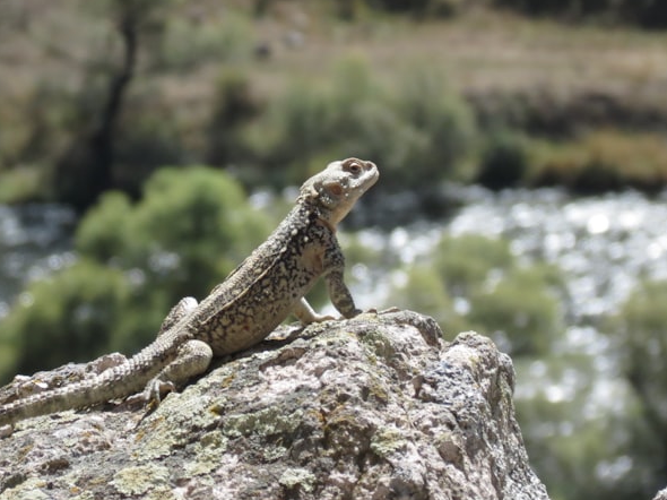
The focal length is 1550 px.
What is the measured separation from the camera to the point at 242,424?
22.6 feet

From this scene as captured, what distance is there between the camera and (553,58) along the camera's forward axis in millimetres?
77382

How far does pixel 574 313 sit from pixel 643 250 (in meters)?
7.54

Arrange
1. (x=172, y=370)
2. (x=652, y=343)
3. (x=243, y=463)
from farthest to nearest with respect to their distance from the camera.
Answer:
(x=652, y=343) > (x=172, y=370) > (x=243, y=463)

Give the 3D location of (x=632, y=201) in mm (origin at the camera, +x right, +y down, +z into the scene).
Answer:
(11912, -1915, 62102)

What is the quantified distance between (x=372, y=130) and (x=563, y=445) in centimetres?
2993

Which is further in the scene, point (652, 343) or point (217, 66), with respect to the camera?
point (217, 66)

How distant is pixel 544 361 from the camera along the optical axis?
40.7m

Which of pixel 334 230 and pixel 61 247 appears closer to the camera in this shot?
pixel 334 230

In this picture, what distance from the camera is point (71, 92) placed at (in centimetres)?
6857

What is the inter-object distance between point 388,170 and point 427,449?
5647 cm

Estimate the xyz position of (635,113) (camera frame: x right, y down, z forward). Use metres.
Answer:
(13.40, -6.04, 69.08)

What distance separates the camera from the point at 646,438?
3663cm

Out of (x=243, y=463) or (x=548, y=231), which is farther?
(x=548, y=231)

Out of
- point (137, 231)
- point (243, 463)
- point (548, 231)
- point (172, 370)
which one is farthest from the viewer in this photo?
point (548, 231)

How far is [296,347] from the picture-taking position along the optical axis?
7.53 meters

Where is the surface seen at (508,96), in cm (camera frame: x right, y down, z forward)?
(787, -690, 7005)

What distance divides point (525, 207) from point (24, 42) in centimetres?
2745

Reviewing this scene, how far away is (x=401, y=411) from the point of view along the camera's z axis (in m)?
6.97

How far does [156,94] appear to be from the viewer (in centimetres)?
6986

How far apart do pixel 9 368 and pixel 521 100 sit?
118ft

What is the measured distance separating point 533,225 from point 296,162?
11.2 metres

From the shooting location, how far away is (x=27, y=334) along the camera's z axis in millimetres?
41541
